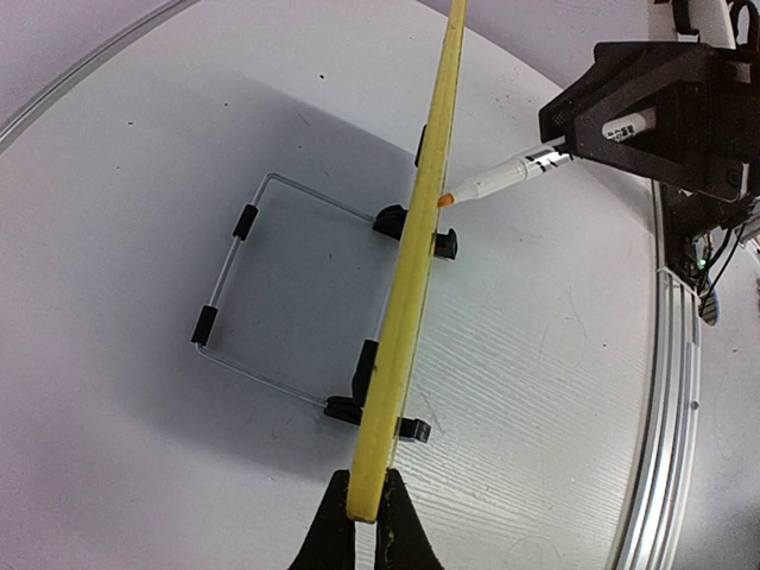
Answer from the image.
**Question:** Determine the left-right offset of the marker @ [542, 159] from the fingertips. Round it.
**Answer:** 6 cm to the right.

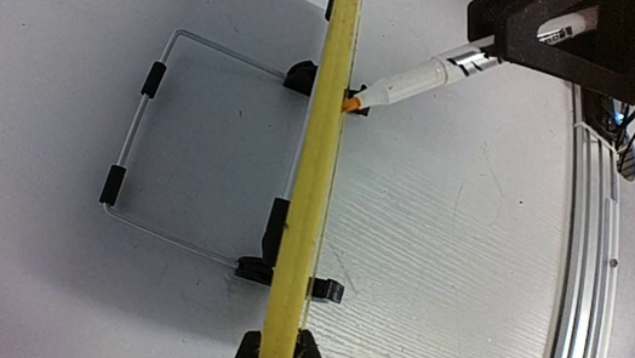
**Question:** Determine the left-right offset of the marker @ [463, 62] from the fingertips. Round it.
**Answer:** 6 cm to the right.

